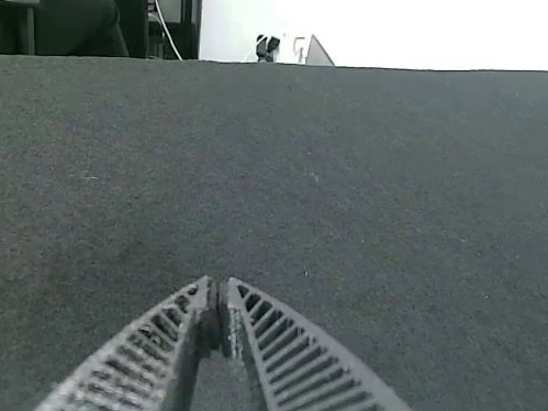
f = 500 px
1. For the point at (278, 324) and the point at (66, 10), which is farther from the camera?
The point at (66, 10).
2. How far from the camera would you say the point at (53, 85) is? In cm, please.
Roughly 33.9 cm.
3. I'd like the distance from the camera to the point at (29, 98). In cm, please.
Roughly 32.5 cm.
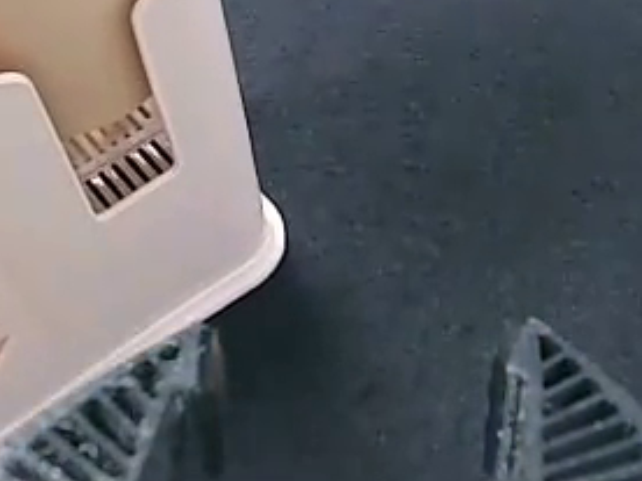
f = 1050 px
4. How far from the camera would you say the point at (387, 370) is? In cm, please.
Roughly 25.2 cm.
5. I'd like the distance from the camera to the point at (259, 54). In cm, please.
Roughly 31.2 cm.
